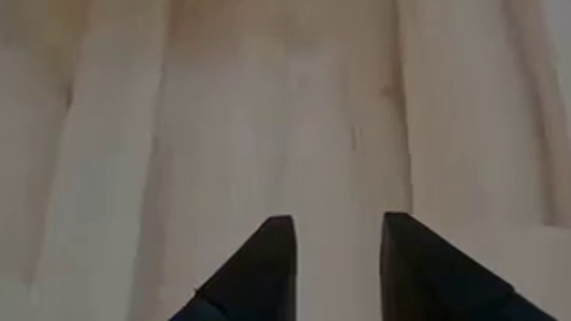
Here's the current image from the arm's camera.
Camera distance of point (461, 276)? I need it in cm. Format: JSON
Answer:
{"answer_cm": 8.0}
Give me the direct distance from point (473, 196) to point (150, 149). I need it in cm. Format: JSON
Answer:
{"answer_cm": 17.1}
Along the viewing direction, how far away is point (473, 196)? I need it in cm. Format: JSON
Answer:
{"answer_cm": 32.8}
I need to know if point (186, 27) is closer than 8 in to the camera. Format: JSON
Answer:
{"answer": false}
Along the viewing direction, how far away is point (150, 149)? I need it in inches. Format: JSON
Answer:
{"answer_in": 12.6}
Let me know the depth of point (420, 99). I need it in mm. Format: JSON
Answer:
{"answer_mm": 348}
